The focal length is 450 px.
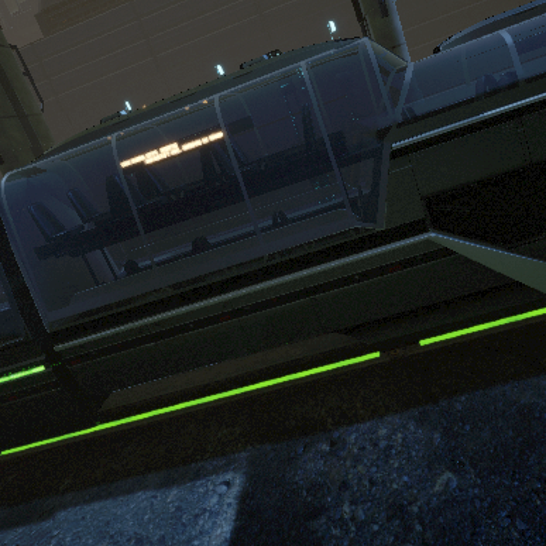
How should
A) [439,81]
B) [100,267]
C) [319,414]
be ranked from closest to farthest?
[319,414] < [100,267] < [439,81]

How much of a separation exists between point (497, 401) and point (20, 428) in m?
8.85

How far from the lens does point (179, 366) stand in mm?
8422

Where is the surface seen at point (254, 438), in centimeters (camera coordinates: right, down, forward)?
(-30, 301, 879)

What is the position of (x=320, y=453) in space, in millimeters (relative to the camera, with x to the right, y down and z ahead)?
(824, 2931, 7770)

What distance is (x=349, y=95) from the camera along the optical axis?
66.3ft

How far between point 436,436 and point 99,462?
6.90 m

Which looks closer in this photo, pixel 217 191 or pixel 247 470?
pixel 217 191

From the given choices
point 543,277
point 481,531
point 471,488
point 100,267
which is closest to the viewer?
point 481,531

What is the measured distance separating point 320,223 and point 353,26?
1848 centimetres

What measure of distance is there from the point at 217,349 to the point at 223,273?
247cm

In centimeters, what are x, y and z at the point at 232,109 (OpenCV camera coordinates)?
(-213, -878, 2343)

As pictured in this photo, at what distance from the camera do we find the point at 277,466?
26.0ft

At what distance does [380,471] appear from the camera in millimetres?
6958

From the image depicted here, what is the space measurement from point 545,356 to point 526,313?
1.06 m

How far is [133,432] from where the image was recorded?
10.5m

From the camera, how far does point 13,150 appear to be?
12.3 meters

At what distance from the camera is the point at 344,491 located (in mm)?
6902

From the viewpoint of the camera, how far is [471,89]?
825cm

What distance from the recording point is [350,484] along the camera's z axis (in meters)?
6.98

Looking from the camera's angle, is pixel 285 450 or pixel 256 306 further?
pixel 285 450

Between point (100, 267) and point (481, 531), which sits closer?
point (481, 531)

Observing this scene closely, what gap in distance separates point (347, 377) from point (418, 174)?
14.9 ft
